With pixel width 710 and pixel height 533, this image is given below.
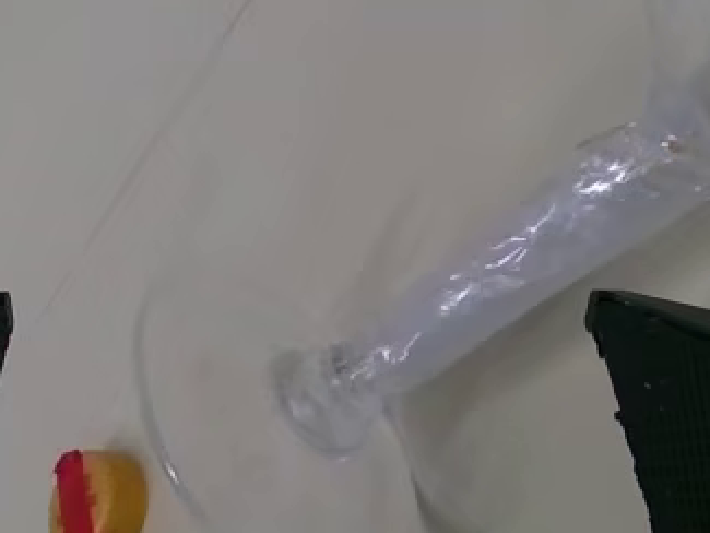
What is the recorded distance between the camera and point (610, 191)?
6.14 inches

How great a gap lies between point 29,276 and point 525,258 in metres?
0.22

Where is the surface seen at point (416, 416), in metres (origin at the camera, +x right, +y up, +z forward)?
(0.012, -0.031, 0.189)

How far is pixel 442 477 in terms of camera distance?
0.596 ft

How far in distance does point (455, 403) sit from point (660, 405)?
9.0 cm

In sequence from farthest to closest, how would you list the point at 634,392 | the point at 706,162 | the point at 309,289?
1. the point at 309,289
2. the point at 706,162
3. the point at 634,392

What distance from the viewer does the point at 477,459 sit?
0.18 metres

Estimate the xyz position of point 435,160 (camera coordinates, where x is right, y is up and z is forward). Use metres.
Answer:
(0.019, 0.025, 0.211)

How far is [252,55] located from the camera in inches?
11.05

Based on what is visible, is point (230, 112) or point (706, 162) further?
point (230, 112)

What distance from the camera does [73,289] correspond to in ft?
0.99

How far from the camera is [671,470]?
0.306ft

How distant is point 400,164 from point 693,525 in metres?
0.14

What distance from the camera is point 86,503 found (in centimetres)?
23.0

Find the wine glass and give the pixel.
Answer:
(551, 239)

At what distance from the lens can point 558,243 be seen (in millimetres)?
163

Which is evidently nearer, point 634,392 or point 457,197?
point 634,392

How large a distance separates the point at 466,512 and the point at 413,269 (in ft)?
0.18
